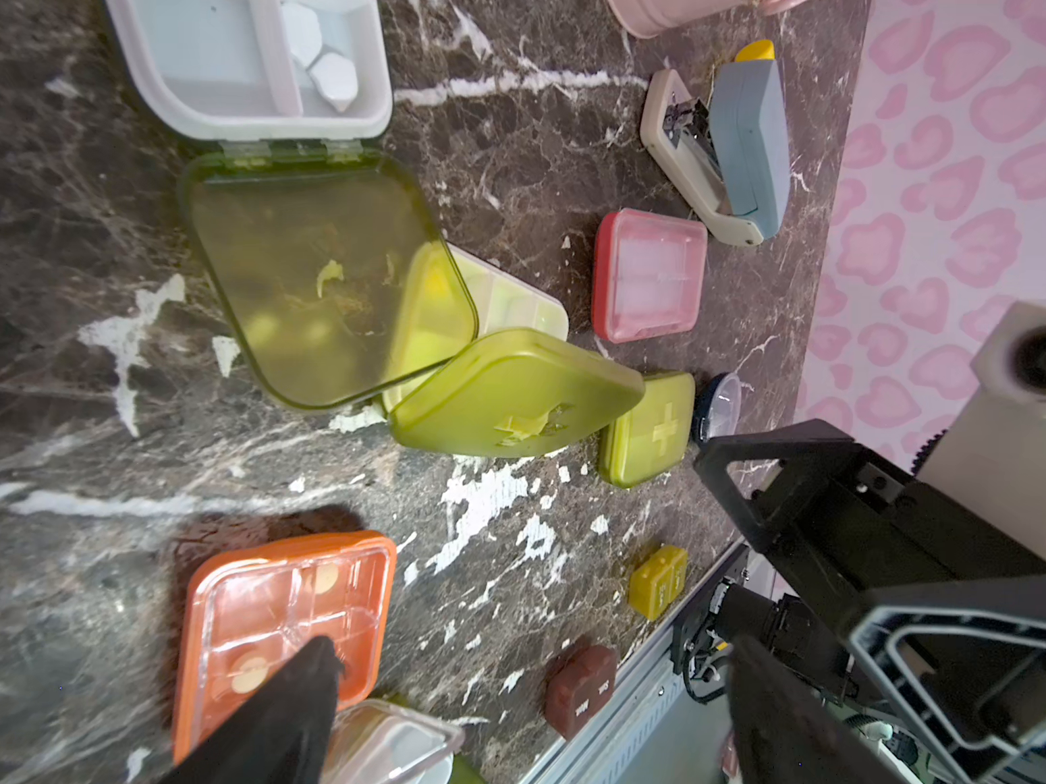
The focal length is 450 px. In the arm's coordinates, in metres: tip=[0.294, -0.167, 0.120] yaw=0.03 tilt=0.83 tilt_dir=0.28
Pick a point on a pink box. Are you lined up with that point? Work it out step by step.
Pink box: at (650, 248)
Spot straight below the gripper: (312, 490)
Error right in the image: about 0.191 m
Error up in the image: about 0.082 m
Image right, in the arm's axes = (cos(yaw), sin(yaw)) = (cos(0.03), sin(0.03)) = (1.000, 0.030)
Image up, in the arm's axes = (-sin(yaw), cos(yaw)) = (-0.030, 1.000)
Move = error right * image right + error up * image up = 0.191 * (1.000, 0.030) + 0.082 * (-0.030, 1.000) = (0.189, 0.088) m
New position = tip + move = (0.294, -0.167) + (0.189, 0.088) = (0.483, -0.079) m
Distance to move = sqrt(0.189^2 + 0.088^2) = 0.208 m
Lined up (within 0.02 m)? 0.208 >= 0.02, so no
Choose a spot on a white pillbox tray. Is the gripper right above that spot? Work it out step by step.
White pillbox tray: at (218, 77)
Spot straight below the gripper: (312, 490)
Error right in the image: about -0.013 m
Error up in the image: about 0.117 m
Image right, in the arm's axes = (cos(yaw), sin(yaw)) = (cos(0.03), sin(0.03)) = (1.000, 0.030)
Image up, in the arm's axes = (-sin(yaw), cos(yaw)) = (-0.030, 1.000)
Move = error right * image right + error up * image up = -0.013 * (1.000, 0.030) + 0.117 * (-0.030, 1.000) = (-0.017, 0.117) m
New position = tip + move = (0.294, -0.167) + (-0.017, 0.117) = (0.277, -0.050) m
Distance to move = sqrt((-0.017)^2 + 0.117^2) = 0.118 m
Lined up (within 0.02 m)? 0.118 >= 0.02, so no
